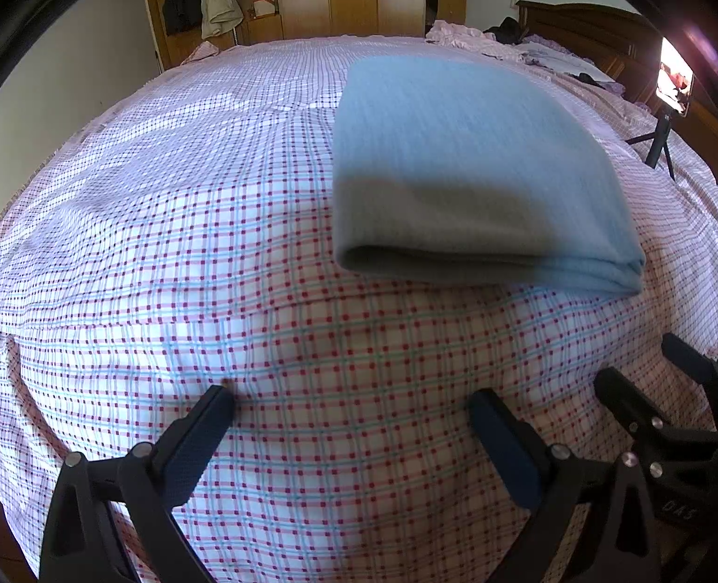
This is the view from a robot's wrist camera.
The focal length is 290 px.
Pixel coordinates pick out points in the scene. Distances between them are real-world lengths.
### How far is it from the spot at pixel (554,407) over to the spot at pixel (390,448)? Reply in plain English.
It comes to 0.069 m.

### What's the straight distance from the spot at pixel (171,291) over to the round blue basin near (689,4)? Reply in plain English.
I can't tell, because I don't see any round blue basin.

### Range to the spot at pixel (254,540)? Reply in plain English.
0.065 m from the camera.

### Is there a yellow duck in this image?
no

